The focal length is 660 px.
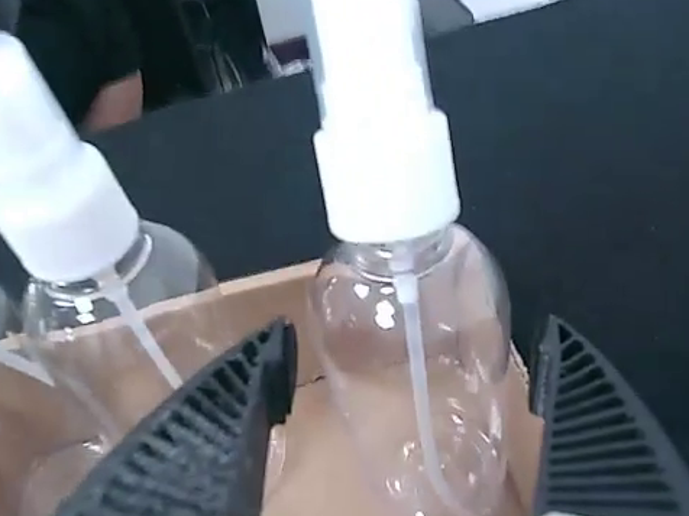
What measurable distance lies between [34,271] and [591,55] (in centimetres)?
26.7

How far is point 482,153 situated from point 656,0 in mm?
143

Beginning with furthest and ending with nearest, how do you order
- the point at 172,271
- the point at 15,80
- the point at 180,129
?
the point at 180,129
the point at 172,271
the point at 15,80

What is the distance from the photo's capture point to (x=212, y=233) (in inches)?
10.67

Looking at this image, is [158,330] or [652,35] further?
[652,35]

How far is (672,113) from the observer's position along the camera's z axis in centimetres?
26.8

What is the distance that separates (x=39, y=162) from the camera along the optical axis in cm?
10.9

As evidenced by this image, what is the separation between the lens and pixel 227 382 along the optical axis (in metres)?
0.112

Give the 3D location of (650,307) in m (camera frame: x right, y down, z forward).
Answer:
(0.099, 0.016, 0.209)

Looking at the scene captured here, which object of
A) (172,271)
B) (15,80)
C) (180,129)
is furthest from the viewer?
(180,129)

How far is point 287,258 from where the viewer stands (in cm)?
25.6

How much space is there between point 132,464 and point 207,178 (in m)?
0.211

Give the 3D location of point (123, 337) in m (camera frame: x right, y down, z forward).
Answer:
(-0.045, 0.016, 0.136)

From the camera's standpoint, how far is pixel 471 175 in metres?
0.264

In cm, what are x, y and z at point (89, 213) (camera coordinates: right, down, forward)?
(-4.5, -0.8, 11.7)

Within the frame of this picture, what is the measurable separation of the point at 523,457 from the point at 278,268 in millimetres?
120

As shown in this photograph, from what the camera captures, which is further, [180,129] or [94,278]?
[180,129]

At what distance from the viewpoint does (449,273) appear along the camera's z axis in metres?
0.120

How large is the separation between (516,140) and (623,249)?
70 mm

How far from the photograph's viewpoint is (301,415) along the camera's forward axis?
0.678 ft

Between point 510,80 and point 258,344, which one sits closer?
point 258,344

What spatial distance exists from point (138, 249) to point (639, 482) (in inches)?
3.76

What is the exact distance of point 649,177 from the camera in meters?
0.246
